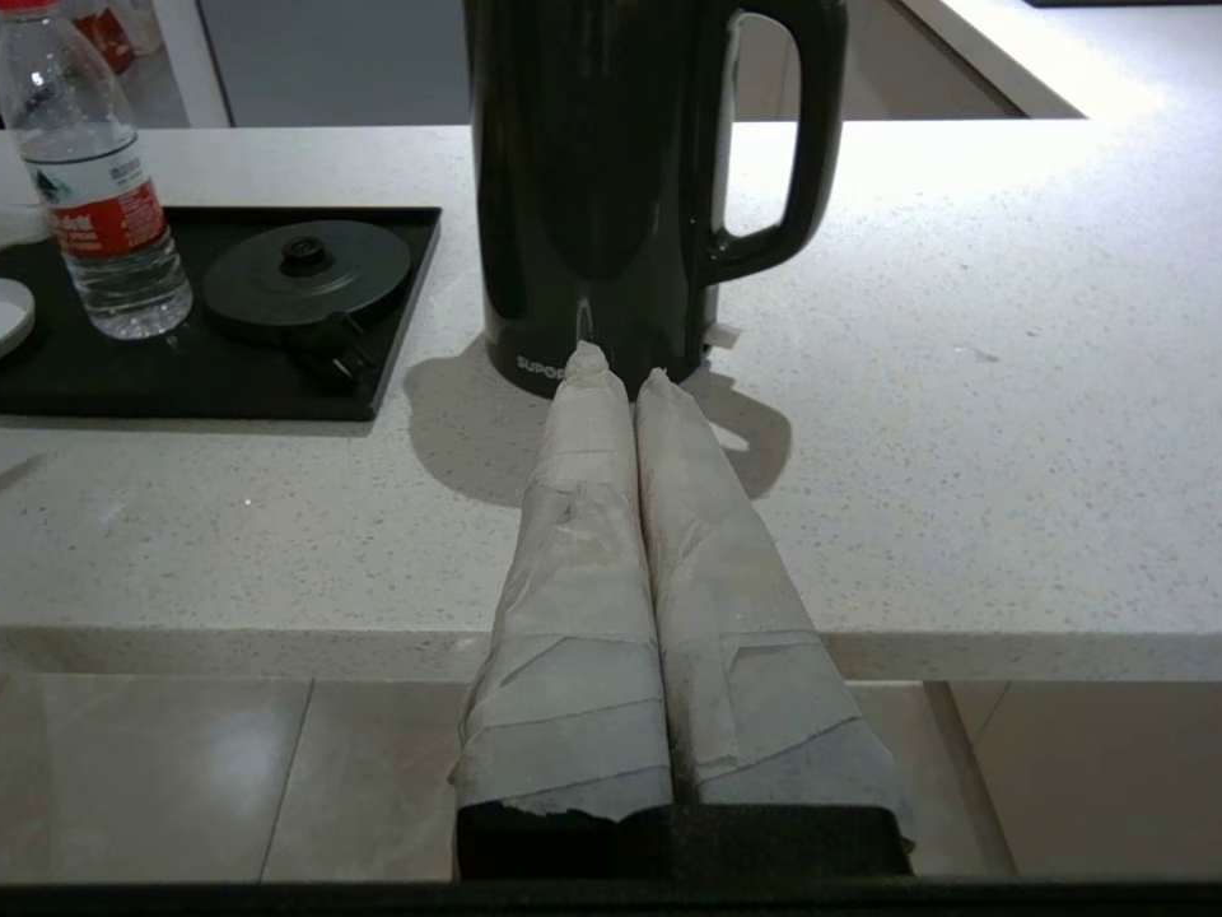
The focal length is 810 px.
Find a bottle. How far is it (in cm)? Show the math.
Location: (66, 112)
Edges: (35, 185), (136, 142)
Apparent size = sqrt((136 - 35)^2 + (185 - 142)^2) = 110 px
Actual size ≈ 5.9 cm
Distance from the camera = focal length * actual size / apparent size = 810 * 5.9 / 110 = 43.4 cm
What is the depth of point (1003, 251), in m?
0.58
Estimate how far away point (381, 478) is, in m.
0.42
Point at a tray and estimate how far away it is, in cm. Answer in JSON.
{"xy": [191, 373], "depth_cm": 49.2}
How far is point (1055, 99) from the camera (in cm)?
82.8
